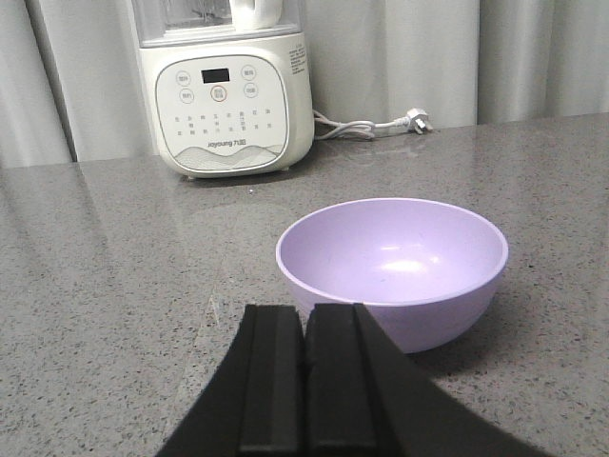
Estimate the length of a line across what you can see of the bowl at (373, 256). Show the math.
Physical size ≈ 13.2 cm
Edges: (293, 224), (489, 302)
Size in the image = √((489 - 293)² + (302 - 224)²) = 211 px
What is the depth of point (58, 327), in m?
0.34
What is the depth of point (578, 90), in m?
0.74
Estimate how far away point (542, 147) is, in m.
0.60
